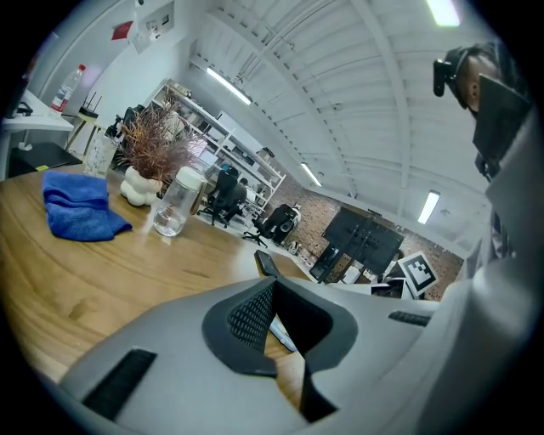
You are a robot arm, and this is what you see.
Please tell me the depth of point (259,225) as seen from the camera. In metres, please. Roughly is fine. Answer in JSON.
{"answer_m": 2.60}
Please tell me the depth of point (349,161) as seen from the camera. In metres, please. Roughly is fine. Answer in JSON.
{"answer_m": 2.65}
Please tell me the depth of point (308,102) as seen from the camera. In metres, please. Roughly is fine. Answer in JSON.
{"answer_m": 1.76}
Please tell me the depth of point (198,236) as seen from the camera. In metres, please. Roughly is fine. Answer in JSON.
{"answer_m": 0.34}
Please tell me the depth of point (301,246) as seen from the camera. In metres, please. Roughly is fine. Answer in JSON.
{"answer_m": 3.96}
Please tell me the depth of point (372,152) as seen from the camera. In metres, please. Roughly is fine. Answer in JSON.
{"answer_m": 1.94}
